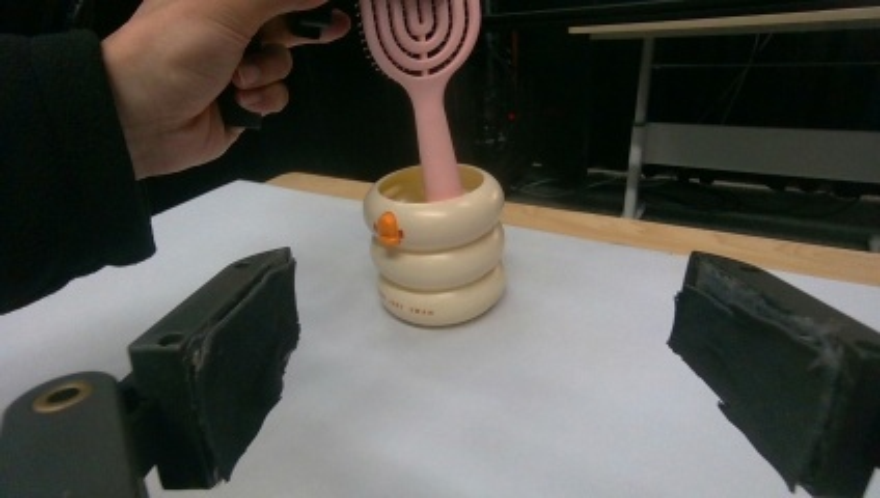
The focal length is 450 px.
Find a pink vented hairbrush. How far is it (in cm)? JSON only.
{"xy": [420, 32], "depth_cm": 27.6}
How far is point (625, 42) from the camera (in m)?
1.579
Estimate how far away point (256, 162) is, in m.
1.096
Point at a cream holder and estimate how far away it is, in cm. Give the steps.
Location: (438, 239)
Opposite edges: (373, 247), (504, 244)
Span in the image = sqrt((504 - 373)**2 + (247 - 244)**2) = 131 px
Physical span ~ 9.4 cm
Distance from the camera = focal length * physical span / span in the image = 450 * 9.4 / 131 = 32.3 cm
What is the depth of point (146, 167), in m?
0.219
